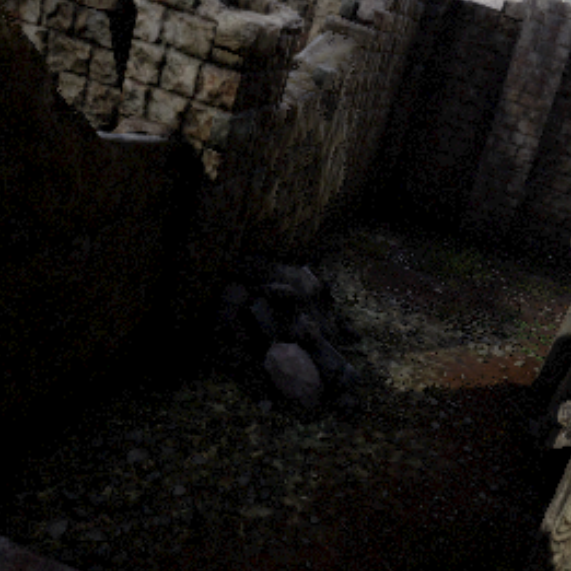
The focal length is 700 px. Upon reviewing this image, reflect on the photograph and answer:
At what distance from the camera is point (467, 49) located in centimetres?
1664

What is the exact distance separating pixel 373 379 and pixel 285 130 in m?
3.86

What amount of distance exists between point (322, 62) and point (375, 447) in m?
6.57

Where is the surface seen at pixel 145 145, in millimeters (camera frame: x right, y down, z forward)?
(-1318, -1412, 7065)

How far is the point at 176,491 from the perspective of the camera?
7.31 metres

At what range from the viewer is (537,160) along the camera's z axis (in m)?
17.4

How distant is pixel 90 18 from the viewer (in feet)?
27.5

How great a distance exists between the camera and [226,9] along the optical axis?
7.48 metres

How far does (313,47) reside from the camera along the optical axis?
11.9 meters

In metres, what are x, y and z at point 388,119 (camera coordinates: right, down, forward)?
(2.51, -4.05, 16.31)

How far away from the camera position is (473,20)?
53.6ft

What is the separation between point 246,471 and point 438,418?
9.89 feet

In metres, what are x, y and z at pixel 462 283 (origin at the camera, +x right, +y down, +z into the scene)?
(3.85, -0.10, 14.65)

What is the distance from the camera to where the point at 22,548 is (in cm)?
624

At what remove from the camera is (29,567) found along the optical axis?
6.08m
